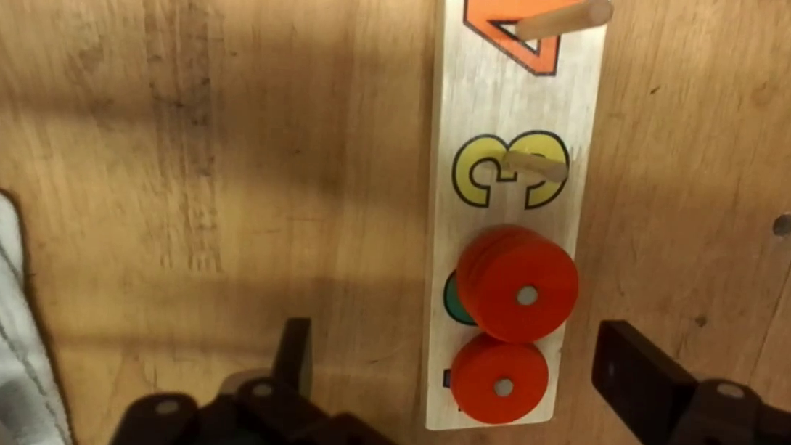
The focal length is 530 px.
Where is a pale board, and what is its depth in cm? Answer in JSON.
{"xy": [515, 89], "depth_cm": 17.5}
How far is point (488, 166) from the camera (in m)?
0.181
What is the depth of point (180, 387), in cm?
20.7
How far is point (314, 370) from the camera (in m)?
0.211
